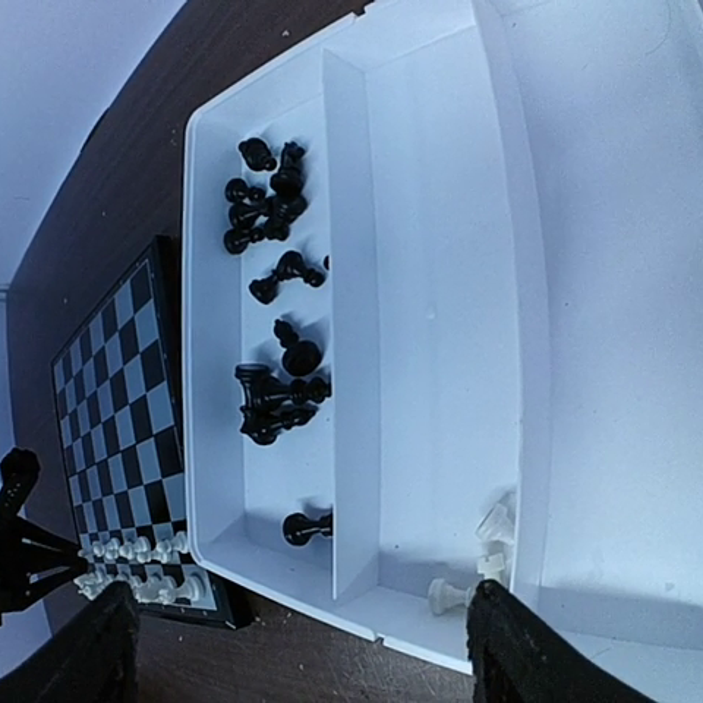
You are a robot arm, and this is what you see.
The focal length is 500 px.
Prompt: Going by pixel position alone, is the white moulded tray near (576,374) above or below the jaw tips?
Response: Above

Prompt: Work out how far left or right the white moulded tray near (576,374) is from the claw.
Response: Right by 9.9 centimetres

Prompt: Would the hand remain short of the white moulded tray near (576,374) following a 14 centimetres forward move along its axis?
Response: Nope

